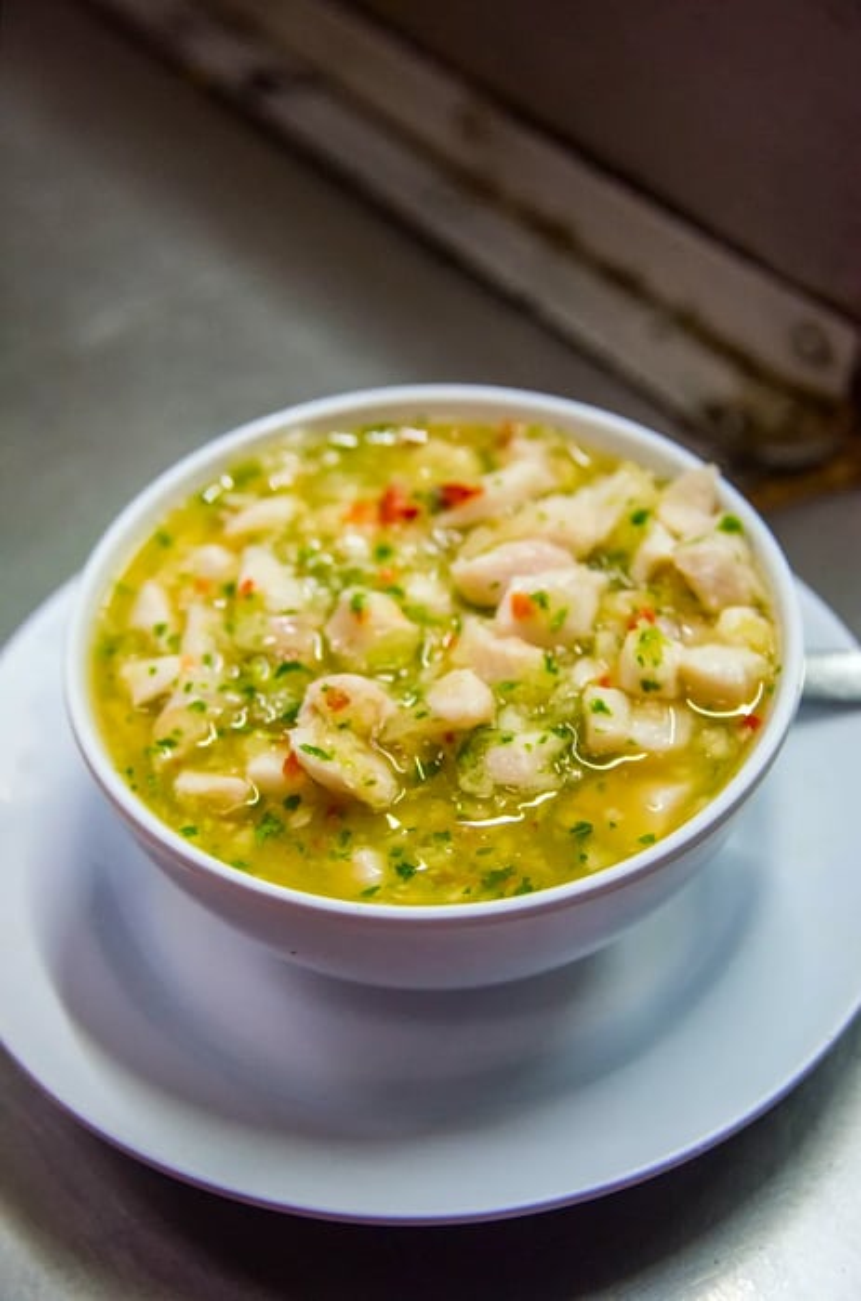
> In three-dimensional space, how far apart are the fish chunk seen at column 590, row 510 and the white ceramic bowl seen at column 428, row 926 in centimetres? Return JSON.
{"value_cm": 10}
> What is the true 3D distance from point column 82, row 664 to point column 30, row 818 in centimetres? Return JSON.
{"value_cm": 4}
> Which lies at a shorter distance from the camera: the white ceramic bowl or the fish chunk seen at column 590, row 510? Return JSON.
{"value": "white ceramic bowl"}
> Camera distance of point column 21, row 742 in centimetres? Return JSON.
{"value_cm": 46}
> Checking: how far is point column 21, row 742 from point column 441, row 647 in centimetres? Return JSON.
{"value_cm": 9}
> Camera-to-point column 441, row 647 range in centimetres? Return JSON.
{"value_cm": 43}
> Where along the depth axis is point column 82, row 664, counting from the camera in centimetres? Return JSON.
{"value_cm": 43}
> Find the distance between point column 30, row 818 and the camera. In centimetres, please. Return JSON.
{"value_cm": 45}
